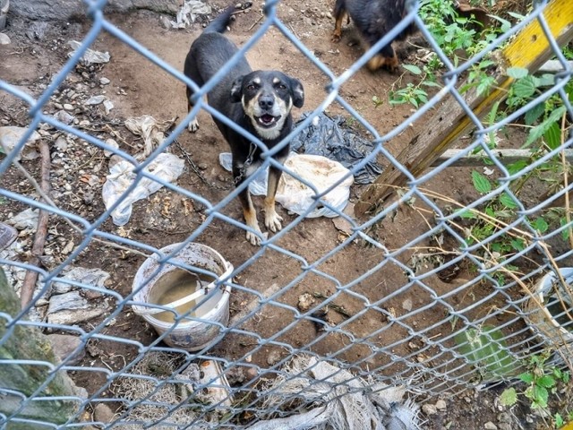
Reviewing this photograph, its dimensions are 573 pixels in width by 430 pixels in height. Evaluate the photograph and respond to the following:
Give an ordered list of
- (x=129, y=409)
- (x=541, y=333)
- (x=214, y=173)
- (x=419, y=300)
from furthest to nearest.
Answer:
(x=214, y=173) → (x=419, y=300) → (x=541, y=333) → (x=129, y=409)

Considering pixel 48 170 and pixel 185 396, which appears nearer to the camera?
pixel 185 396

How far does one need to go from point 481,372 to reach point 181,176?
8.60 ft

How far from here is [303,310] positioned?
3.04m

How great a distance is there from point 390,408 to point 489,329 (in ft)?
2.76

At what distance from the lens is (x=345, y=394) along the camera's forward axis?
2180mm

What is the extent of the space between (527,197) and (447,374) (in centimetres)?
202

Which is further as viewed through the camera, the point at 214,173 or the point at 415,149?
the point at 214,173

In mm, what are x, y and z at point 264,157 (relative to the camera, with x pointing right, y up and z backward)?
(-46, 121, -928)

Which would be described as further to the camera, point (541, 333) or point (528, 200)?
point (528, 200)

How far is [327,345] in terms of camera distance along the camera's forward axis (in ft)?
9.36

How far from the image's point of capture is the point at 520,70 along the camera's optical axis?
4.40ft

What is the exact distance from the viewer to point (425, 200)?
1.30m

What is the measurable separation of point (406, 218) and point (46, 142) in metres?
2.95

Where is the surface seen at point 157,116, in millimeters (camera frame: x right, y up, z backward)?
(-1203, 920, -4133)

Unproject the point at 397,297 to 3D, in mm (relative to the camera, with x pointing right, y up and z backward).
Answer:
(797, -592, -3178)

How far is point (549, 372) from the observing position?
2.40m

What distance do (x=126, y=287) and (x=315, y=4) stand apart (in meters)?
4.44

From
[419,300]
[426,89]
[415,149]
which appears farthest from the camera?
[426,89]

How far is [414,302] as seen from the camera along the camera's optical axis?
3168mm

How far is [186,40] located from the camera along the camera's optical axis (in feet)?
16.0

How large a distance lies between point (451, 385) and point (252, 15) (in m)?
4.59

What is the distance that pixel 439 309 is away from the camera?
10.1 ft
